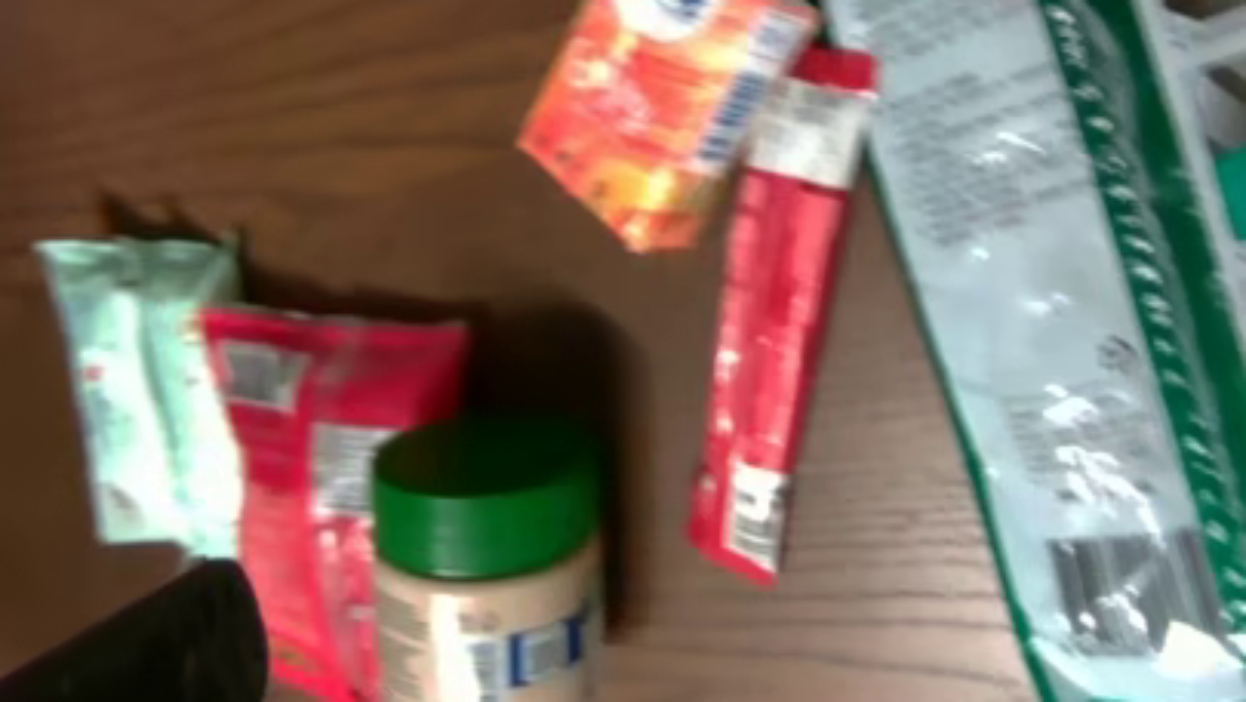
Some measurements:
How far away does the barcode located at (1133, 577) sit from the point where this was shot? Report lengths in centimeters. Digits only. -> 24.0
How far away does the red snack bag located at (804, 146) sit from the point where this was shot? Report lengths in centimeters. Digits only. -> 25.5
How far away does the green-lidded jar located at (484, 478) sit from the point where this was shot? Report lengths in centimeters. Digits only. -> 27.6
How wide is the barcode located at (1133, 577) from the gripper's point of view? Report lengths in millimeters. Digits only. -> 35
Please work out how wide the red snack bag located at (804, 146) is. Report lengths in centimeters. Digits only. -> 2.7
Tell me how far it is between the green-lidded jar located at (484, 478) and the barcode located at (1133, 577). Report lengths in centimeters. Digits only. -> 17.0
